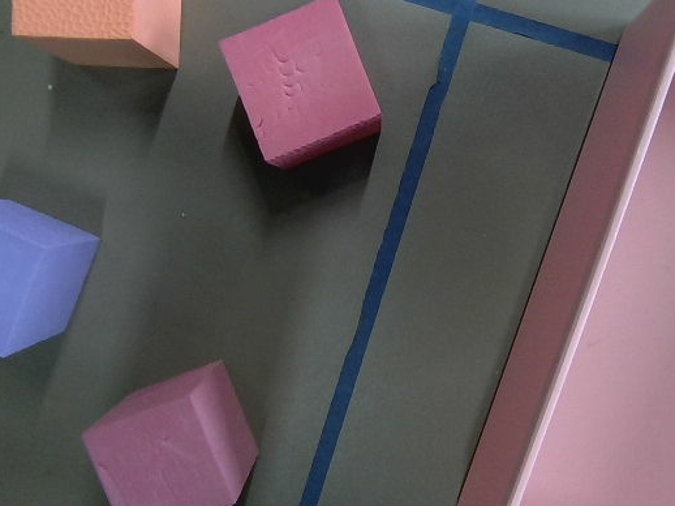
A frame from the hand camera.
sensor-to-spot at (589,33) distance	32 centimeters
camera range to the spot at (571,378)	34 centimeters
distance from the spot at (581,371) to the spot at (278,37)	24 centimeters
the spot at (52,378) depth value	37 centimeters
farthest of the spot at (349,189) and the spot at (278,37)	The spot at (349,189)
the spot at (272,33) depth estimate	28 centimeters
the spot at (581,371) distance from lens	34 centimeters
the spot at (589,33) to the spot at (272,33) straight line	18 centimeters
